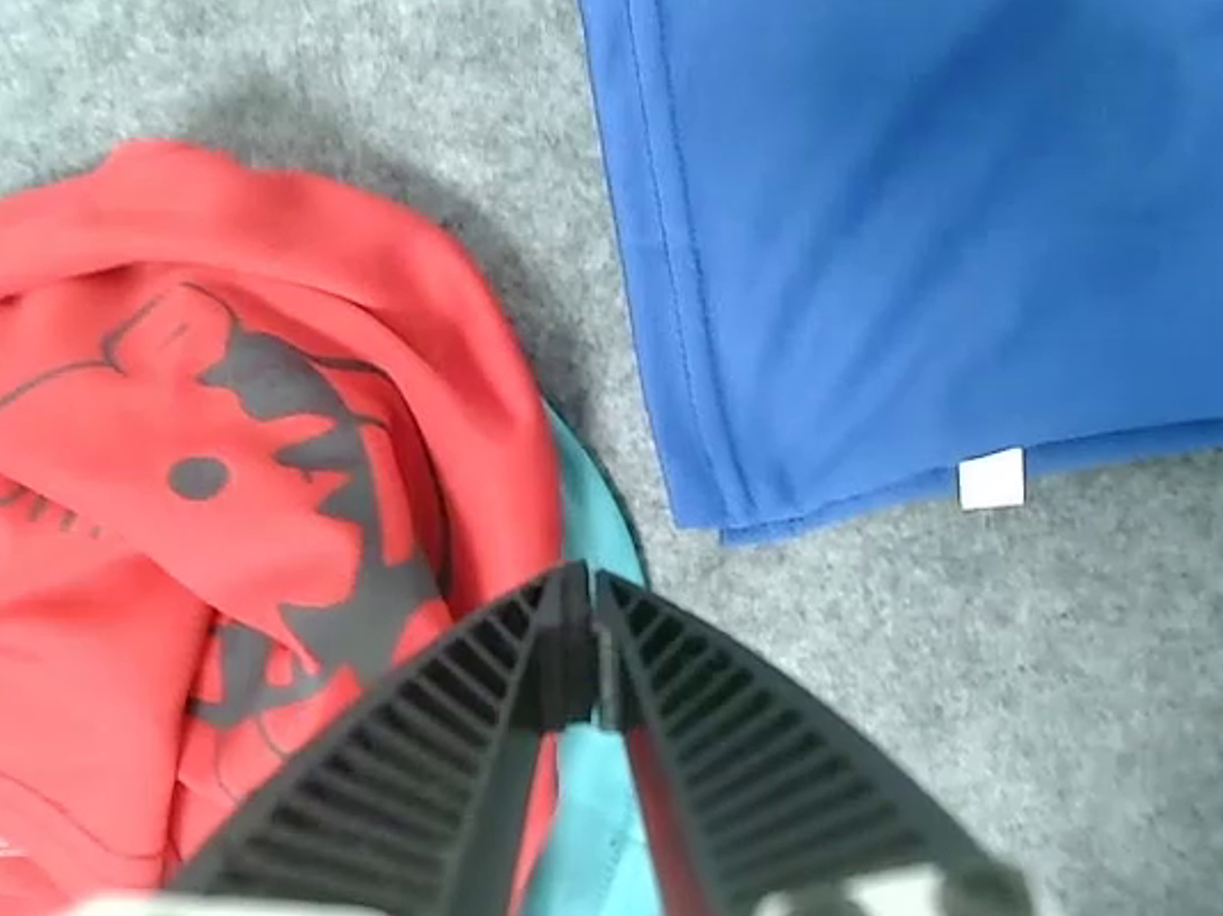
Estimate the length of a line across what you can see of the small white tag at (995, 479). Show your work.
Physical size: about 1.5 cm
Opposite edges: (958, 483), (1024, 476)
Apparent size = sqrt((1024 - 958)^2 + (483 - 476)^2) = 66 px
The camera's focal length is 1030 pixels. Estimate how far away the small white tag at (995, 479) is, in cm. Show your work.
Distance from the camera = focal length * physical size / apparent size = 1030 * 1.5 / 66 = 23.4 cm
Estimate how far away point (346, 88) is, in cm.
25.8
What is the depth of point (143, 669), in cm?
21.5
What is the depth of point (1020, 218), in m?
0.237
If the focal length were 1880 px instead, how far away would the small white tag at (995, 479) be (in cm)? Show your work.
Distance from the camera = focal length * physical size / apparent size = 1880 * 1.5 / 66 = 42.7 cm
